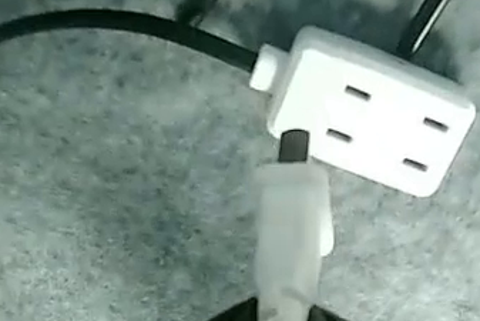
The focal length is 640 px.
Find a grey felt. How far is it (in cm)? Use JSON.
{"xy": [57, 204], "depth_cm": 20.1}
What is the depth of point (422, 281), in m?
0.217
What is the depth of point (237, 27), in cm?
16.8
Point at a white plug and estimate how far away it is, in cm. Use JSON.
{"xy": [383, 119], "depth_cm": 16.5}
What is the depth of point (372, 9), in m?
0.165
